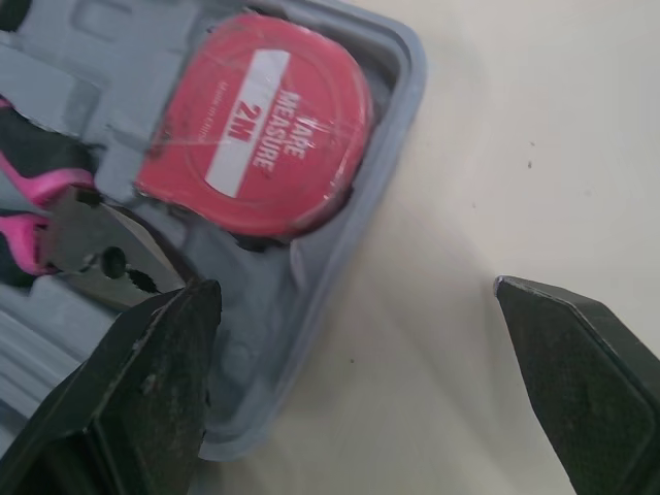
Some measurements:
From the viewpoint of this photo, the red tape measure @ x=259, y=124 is 4 in away.
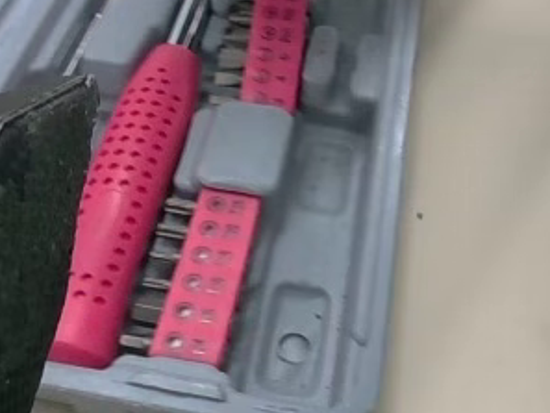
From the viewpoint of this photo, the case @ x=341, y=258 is 7 in away.
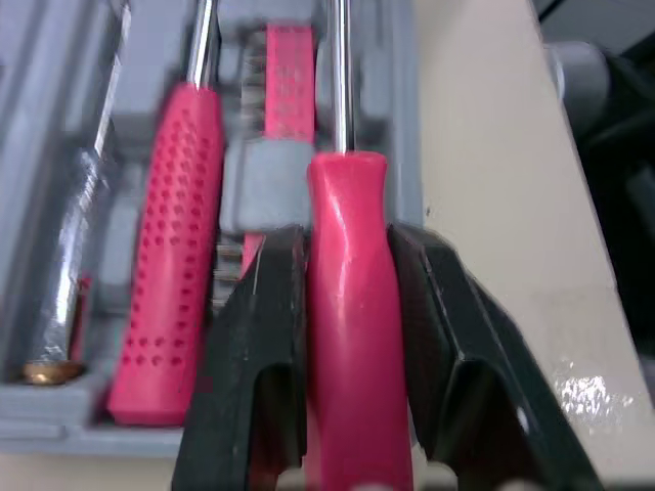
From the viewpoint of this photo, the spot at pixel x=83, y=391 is 4 in away.
